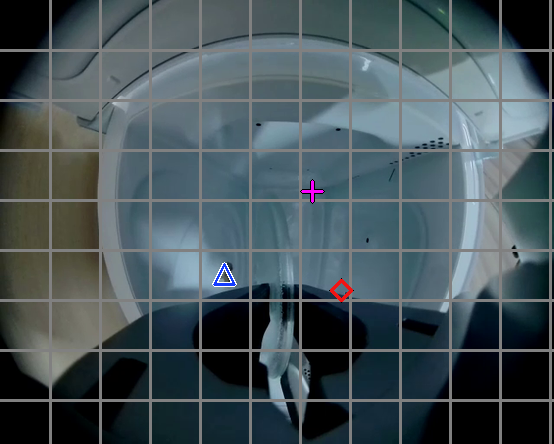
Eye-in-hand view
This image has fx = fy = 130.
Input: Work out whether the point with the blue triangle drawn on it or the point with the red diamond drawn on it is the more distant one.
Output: the point with the red diamond drawn on it
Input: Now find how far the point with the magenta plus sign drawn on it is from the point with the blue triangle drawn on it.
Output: 22.6 cm
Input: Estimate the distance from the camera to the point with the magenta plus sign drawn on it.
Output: 26.7 cm
